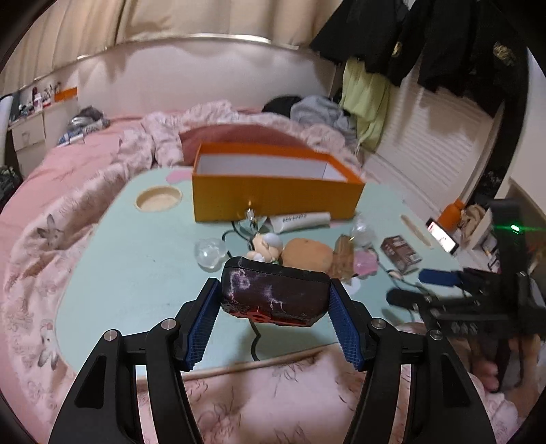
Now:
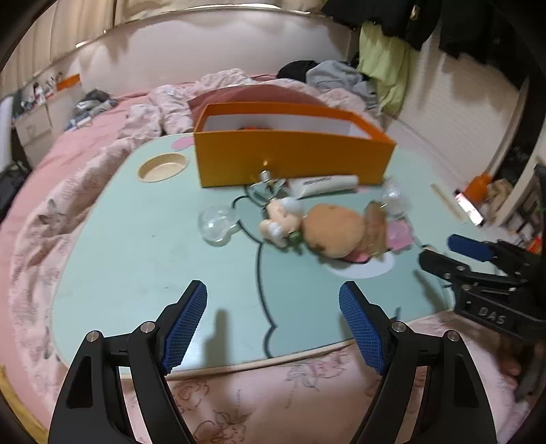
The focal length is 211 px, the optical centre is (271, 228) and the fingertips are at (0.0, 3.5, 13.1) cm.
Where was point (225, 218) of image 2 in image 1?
[217, 249]
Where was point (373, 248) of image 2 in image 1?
[342, 274]
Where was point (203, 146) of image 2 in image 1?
[198, 186]
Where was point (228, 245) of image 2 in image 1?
[220, 271]
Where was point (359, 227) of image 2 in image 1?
[330, 258]
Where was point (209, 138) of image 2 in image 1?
[203, 179]
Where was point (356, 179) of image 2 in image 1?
[328, 216]
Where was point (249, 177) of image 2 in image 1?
[236, 214]
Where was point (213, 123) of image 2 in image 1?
[205, 162]
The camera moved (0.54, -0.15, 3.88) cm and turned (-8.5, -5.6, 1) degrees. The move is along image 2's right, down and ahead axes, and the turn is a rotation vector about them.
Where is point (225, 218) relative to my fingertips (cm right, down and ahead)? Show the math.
Match in image 1: (217, 249)
Lens distortion: too large to triangulate
Estimated depth ≈ 19.6 cm
Right of the camera = (x - centre x) · depth / focal length = (225 - 271) · 19.6 / 211 = -4.3 cm
Down from the camera = (y - centre y) · depth / focal length = (218 - 228) · 19.6 / 211 = -0.9 cm
From the fingertips = (right, down, depth) - fingertips = (-4.3, -0.9, 19.6) - (0.0, 3.5, 13.1) = (-4.3, -4.4, 6.5) cm
Is that point where the fingertips would close? no
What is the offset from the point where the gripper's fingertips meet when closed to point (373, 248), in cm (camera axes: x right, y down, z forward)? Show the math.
Match in image 1: (342, 274)
Lens distortion: small
Without the rotation = (342, 274) rotated by (8.5, 5.6, -1) degrees = (365, 242)
Parallax in x = 365 - 373 = -8 px, too small to triangulate
Estimated depth ≈ 17.6 cm
Right of the camera ≈ 9.4 cm
Down from the camera ≈ 1.8 cm
From the fingertips = (right, down, depth) - fingertips = (9.4, 1.8, 17.6) - (0.0, 3.5, 13.1) = (9.4, -1.7, 4.5) cm
Is that point where the fingertips would close? no
